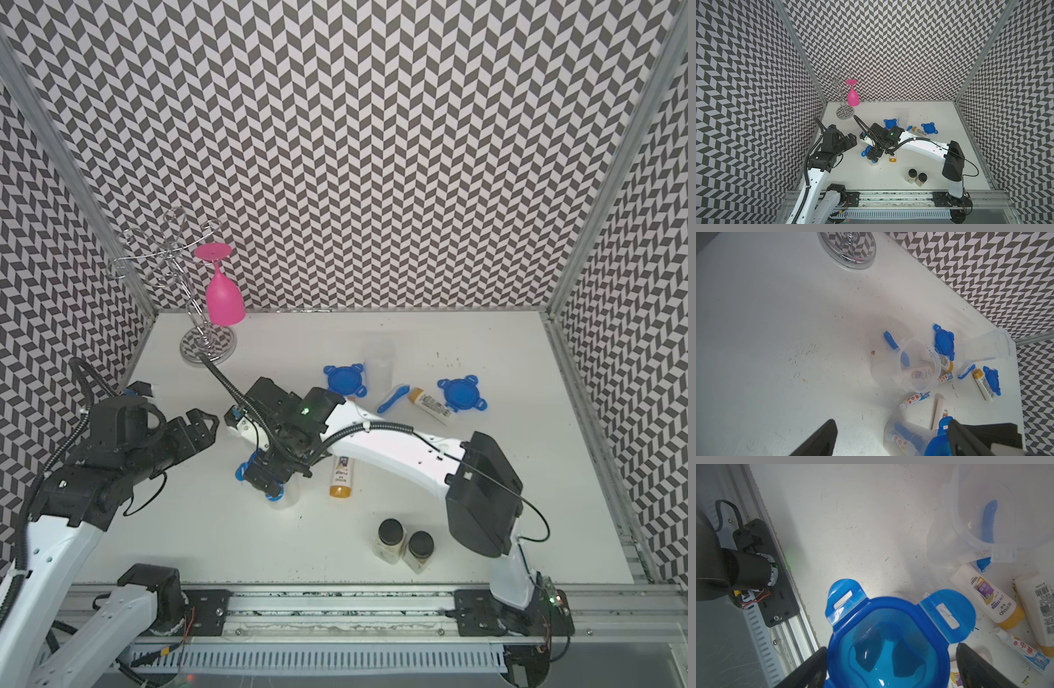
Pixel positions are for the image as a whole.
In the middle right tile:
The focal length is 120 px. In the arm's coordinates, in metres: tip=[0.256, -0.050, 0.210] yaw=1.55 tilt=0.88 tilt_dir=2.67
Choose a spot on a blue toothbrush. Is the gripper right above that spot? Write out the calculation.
Blue toothbrush: pixel (906, 432)
Going straight down, the gripper lands at: (842, 403)
Gap right in the picture ≈ 0.110 m
Gap up in the picture ≈ -0.046 m
Picture right, in the arm's axes = (cos(yaw), sin(yaw)) = (cos(1.55), sin(1.55)) = (0.021, 1.000)
Picture up, in the arm's axes = (-sin(yaw), cos(yaw)) = (-1.000, 0.021)
Move = gap right * picture right + gap up * picture up = 0.110 * (0.021, 1.000) + (-0.046) * (-1.000, 0.021) = (0.048, 0.109) m
New position = tip + move = (0.256, -0.050) + (0.048, 0.109) = (0.304, 0.059) m
Distance to move = sqrt(0.048^2 + 0.109^2) = 0.119 m
Lined up (within 0.02 m)? 0.119 >= 0.02, so no
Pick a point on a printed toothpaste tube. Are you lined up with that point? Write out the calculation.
Printed toothpaste tube: pixel (897, 441)
Going straight down, the gripper lands at: (842, 403)
Gap right in the picture ≈ 0.098 m
Gap up in the picture ≈ -0.063 m
Picture right, in the arm's axes = (cos(yaw), sin(yaw)) = (cos(1.55), sin(1.55)) = (0.021, 1.000)
Picture up, in the arm's axes = (-sin(yaw), cos(yaw)) = (-1.000, 0.021)
Move = gap right * picture right + gap up * picture up = 0.098 * (0.021, 1.000) + (-0.063) * (-1.000, 0.021) = (0.065, 0.097) m
New position = tip + move = (0.256, -0.050) + (0.065, 0.097) = (0.321, 0.047) m
Distance to move = sqrt(0.065^2 + 0.097^2) = 0.117 m
Lined up (within 0.02 m)? 0.117 >= 0.02, so no
